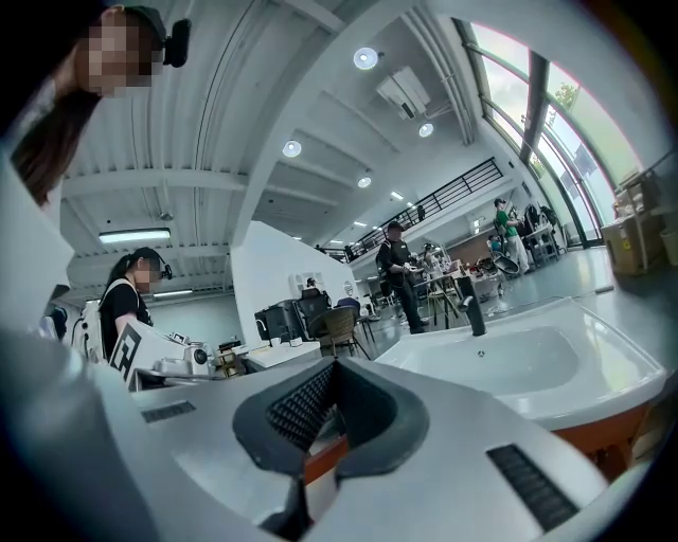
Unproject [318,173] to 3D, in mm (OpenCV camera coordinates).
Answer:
(-786, -3896, 5271)

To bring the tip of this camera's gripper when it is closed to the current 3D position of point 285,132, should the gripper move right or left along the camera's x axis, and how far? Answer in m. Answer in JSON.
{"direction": "left", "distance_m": 0.492}

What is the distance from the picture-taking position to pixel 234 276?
100.53 inches

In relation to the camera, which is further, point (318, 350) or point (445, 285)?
point (445, 285)

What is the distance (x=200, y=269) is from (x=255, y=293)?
1.855 metres

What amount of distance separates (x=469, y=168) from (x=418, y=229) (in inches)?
111.17

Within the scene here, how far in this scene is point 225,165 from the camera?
138.7cm

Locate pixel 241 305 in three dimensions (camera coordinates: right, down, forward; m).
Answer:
(-1.700, 0.465, 2.497)

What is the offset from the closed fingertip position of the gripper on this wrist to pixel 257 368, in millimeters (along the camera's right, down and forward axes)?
(-552, 567, 839)

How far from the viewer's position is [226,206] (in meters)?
2.019

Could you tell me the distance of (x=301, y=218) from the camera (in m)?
7.500

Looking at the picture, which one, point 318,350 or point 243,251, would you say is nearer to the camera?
point 318,350

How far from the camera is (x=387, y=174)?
584.0cm

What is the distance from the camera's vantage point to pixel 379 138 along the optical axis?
14.895 feet

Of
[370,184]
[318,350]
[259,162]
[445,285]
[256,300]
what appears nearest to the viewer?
[318,350]

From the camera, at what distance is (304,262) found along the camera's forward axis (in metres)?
4.555

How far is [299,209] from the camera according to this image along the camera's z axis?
6.873 m

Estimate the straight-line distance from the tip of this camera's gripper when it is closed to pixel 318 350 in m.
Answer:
1.030

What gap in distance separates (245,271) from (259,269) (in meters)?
0.770

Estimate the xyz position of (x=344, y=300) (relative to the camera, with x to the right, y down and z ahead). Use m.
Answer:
(0.090, 0.379, 2.767)

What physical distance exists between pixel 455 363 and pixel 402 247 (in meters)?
2.002

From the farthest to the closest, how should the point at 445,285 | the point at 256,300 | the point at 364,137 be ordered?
the point at 364,137
the point at 256,300
the point at 445,285

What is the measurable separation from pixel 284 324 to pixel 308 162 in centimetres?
545.0

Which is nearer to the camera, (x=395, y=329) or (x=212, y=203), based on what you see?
(x=212, y=203)

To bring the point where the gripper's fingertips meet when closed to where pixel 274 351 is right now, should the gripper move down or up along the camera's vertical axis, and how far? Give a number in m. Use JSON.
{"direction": "down", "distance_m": 0.522}

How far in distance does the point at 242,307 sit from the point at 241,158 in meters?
2.239

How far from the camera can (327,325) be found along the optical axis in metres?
1.352
